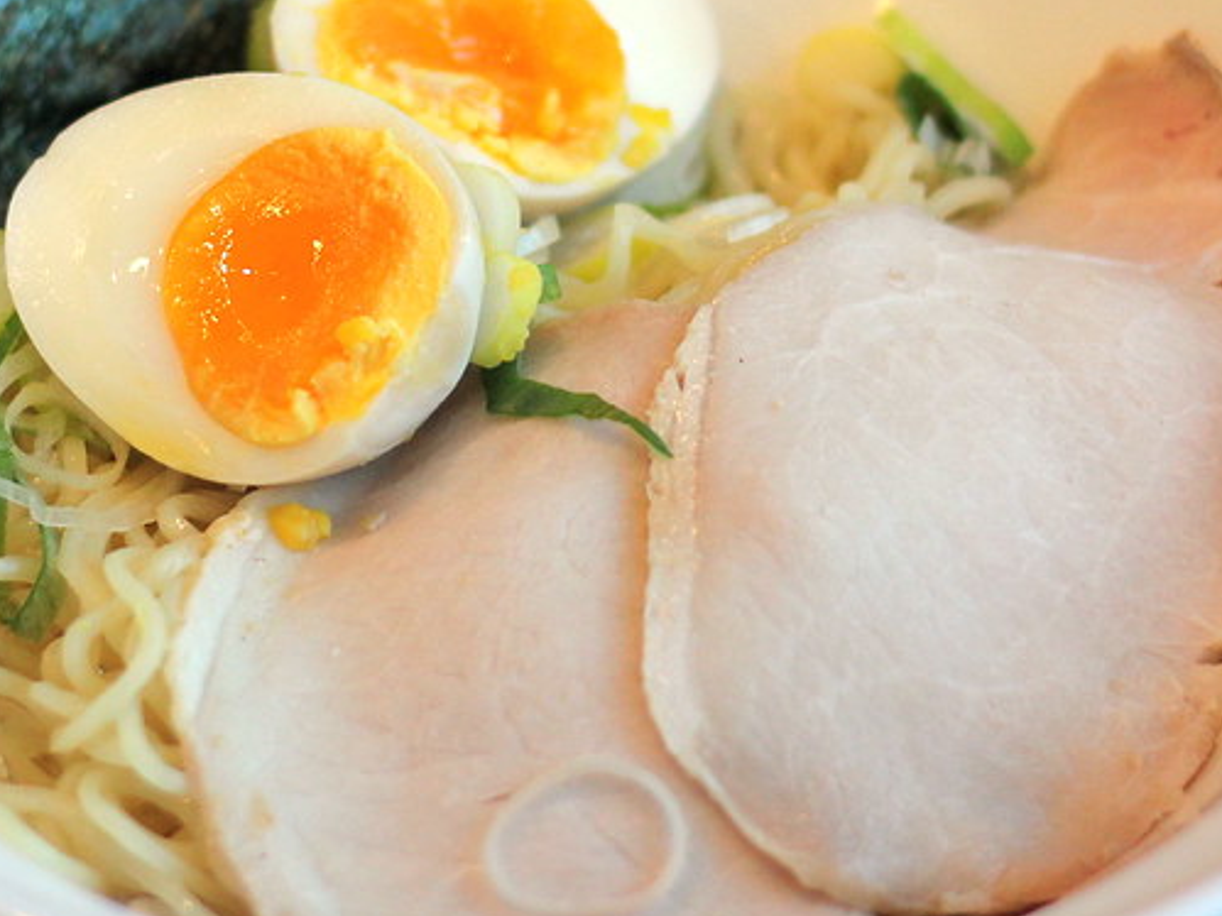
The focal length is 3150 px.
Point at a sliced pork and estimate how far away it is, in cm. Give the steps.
Position in the image: (953, 554)
Endpoints: (887, 909), (1007, 248)
Apparent span = sqrt((1007 - 887)^2 + (909 - 248)^2) = 672 px
Real span ≈ 7.6 cm
Distance = focal length * real span / apparent span = 3150 * 7.6 / 672 = 35.6 cm
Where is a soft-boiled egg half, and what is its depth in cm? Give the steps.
Position in the image: (248, 273)
Endpoints: (8, 238), (478, 309)
Apparent span = sqrt((478 - 8)^2 + (309 - 238)^2) = 475 px
Real span ≈ 5.6 cm
Distance = focal length * real span / apparent span = 3150 * 5.6 / 475 = 37.1 cm
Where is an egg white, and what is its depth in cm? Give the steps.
Position in the image: (123, 253)
Endpoints: (13, 197), (464, 363)
Apparent span = sqrt((464 - 13)^2 + (363 - 197)^2) = 481 px
Real span ≈ 5.7 cm
Distance = focal length * real span / apparent span = 3150 * 5.7 / 481 = 37.3 cm
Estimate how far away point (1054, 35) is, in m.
0.424
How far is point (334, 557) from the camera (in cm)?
36.6
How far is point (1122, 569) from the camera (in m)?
0.356
